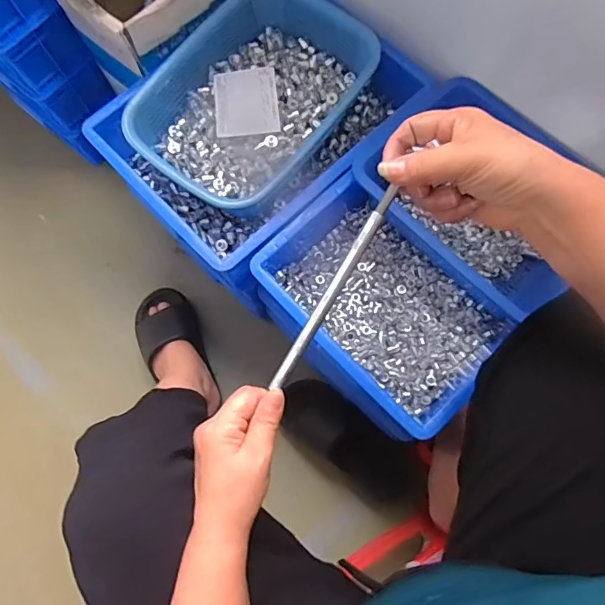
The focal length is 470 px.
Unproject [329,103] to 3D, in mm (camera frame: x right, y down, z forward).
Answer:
(39, -293, 690)

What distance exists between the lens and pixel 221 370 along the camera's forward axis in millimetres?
878

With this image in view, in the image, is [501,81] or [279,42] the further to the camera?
[279,42]

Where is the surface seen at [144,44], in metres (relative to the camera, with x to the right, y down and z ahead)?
(-0.216, -0.353, 0.642)

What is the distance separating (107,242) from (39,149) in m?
0.30

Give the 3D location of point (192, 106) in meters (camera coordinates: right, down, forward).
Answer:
(-0.163, -0.292, 0.701)

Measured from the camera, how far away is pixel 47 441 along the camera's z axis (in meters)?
0.84

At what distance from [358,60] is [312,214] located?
0.854ft

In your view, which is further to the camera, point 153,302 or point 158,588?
point 153,302

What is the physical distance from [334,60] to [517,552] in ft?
2.25

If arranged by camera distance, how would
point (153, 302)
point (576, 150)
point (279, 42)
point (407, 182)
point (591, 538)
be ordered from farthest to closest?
point (153, 302) > point (279, 42) > point (576, 150) > point (591, 538) > point (407, 182)

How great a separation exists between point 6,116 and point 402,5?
35.78 inches

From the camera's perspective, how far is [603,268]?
0.32m

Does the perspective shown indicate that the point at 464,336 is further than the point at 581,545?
Yes

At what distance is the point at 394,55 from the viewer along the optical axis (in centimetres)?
67.9

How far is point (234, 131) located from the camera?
66.7 cm

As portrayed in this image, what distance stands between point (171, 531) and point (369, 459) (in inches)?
14.92

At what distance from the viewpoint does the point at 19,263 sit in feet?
3.01

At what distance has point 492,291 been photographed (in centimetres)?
55.4

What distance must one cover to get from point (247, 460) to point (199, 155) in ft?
1.55

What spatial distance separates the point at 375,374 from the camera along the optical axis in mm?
615

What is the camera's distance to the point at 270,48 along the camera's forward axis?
0.73 meters

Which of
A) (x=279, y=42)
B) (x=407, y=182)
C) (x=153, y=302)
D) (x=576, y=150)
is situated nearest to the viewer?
(x=407, y=182)
